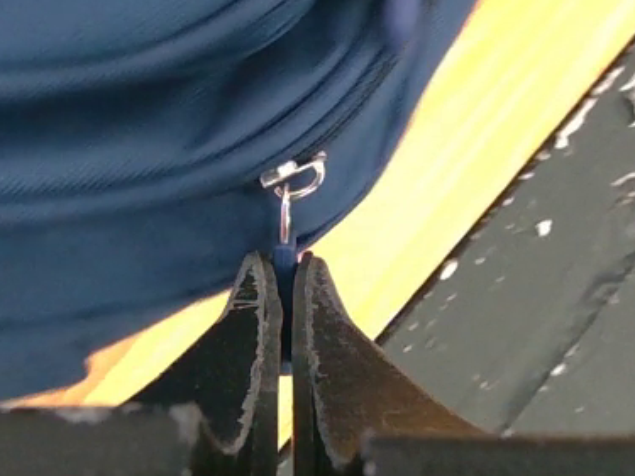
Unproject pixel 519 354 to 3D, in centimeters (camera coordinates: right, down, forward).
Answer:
(7.7, 4.4, 28.7)

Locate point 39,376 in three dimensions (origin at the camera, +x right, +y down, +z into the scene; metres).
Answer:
(-0.086, 0.042, 0.226)

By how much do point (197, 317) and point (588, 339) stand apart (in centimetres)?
15.6

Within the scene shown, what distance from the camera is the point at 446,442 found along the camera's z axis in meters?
0.04

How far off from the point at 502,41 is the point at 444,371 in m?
0.13

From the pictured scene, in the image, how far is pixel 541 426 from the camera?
0.953 feet

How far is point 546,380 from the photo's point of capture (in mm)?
290

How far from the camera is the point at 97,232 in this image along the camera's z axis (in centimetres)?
20.4

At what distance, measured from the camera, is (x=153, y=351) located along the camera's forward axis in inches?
9.47

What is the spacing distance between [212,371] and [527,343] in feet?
0.73

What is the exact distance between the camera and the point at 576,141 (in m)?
0.29

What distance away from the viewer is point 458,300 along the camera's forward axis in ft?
0.91

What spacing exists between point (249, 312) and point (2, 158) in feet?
0.29

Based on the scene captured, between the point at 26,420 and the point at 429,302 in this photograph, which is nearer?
the point at 26,420

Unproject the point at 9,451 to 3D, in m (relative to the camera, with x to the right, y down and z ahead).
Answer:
(-0.014, 0.010, 0.033)

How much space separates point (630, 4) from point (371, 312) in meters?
0.16

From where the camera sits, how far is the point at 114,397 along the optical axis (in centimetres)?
23.8

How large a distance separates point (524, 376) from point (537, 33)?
0.13 meters

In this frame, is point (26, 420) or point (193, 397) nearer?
point (26, 420)

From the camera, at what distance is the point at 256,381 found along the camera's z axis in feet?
0.28

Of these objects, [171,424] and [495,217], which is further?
[495,217]

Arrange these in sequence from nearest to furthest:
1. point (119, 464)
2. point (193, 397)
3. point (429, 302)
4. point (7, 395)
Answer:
point (119, 464)
point (193, 397)
point (7, 395)
point (429, 302)

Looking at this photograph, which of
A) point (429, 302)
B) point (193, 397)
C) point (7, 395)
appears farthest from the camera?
point (429, 302)
